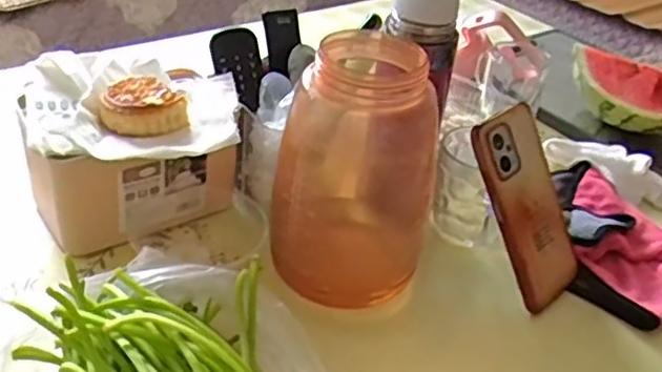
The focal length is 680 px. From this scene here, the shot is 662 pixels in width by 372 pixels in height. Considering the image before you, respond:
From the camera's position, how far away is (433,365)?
22.26 inches

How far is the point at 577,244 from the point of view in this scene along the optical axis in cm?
59.8

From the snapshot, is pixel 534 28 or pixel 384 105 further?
pixel 534 28

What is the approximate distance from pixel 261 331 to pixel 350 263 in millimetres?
81

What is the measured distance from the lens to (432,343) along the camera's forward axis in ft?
1.858

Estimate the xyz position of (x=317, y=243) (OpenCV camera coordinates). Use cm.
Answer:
(-1.0, 4.2, 49.6)

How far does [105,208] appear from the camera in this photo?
0.544 metres

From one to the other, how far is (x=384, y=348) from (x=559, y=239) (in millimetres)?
173

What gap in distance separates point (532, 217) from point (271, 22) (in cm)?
29.0

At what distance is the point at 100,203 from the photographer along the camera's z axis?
53.8 centimetres

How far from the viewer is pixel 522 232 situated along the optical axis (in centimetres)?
55.2

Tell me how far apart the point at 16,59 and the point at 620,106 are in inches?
39.11

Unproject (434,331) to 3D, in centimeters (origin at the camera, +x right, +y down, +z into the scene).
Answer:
(8.6, 12.1, 56.7)

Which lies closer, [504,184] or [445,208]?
[504,184]

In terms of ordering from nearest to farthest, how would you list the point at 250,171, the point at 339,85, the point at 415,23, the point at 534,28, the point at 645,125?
the point at 339,85
the point at 415,23
the point at 250,171
the point at 645,125
the point at 534,28

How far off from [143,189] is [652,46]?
44.15 inches

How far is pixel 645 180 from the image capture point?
2.370 ft

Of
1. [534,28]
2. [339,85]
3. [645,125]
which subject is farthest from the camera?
[534,28]

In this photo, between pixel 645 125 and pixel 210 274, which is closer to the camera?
pixel 210 274

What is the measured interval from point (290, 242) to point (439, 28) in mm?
205

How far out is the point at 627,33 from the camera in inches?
52.63

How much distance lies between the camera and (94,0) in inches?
51.03

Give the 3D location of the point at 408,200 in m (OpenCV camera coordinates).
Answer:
(0.056, 0.010, 0.494)
